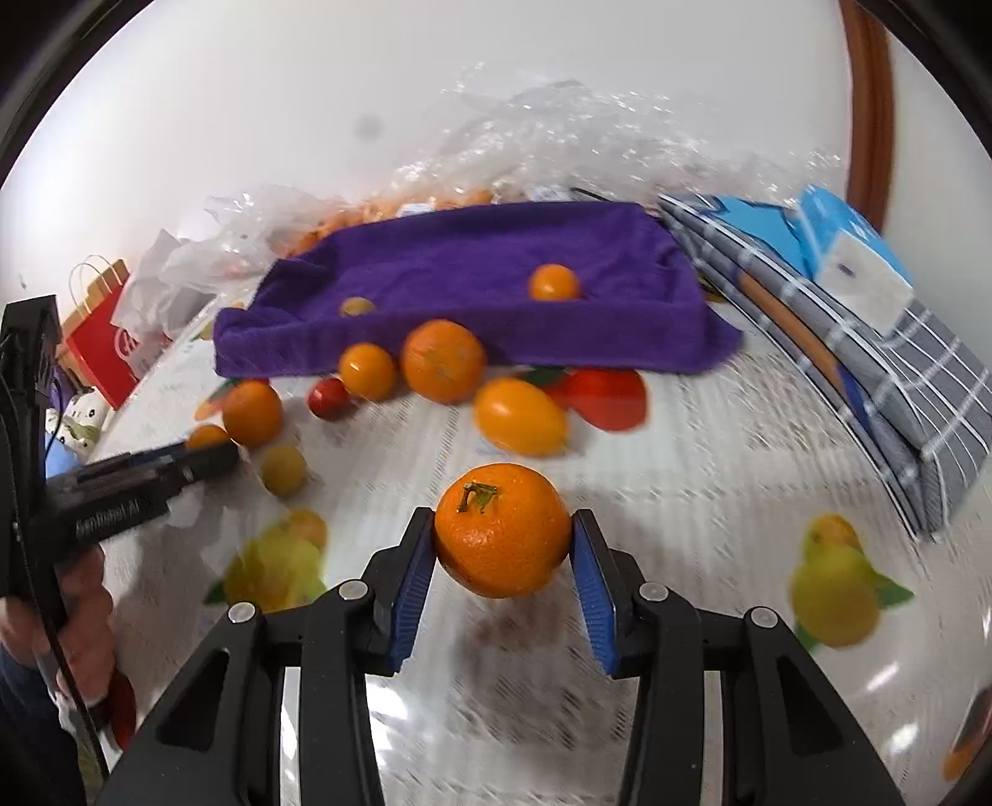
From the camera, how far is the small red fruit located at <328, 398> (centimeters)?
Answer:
~19.6 cm
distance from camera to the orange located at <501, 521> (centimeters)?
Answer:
~9.9 cm
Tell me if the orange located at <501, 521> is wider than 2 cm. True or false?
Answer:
true
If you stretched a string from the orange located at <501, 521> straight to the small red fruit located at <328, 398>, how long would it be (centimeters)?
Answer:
~14.3 cm
